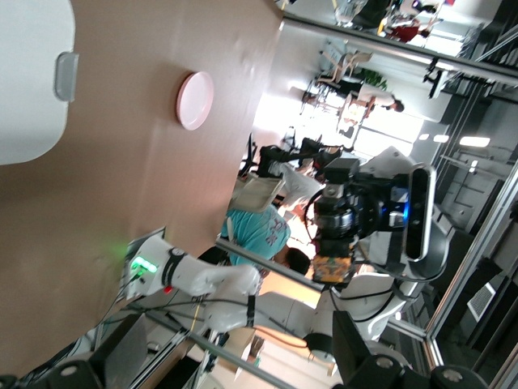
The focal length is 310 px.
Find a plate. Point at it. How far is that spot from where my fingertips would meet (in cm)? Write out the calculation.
Where the fingertips would meet: at (241, 316), depth ~ 16.4 cm
Plate: at (195, 99), depth ~ 97.2 cm
Forward = object depth - fingertip depth = 97.2 - 16.4 = 80.8 cm
Right of the fingertips ~ -19.5 cm
Down from the fingertips ~ -36.8 cm
Straight-line distance = sqrt(forward**2 + right**2 + down**2) = sqrt(80.8**2 + (-19.5)**2 + (-36.8)**2) = 90.9 cm
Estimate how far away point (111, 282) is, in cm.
94.5
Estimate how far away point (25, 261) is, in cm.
63.8
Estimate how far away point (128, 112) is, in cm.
74.5
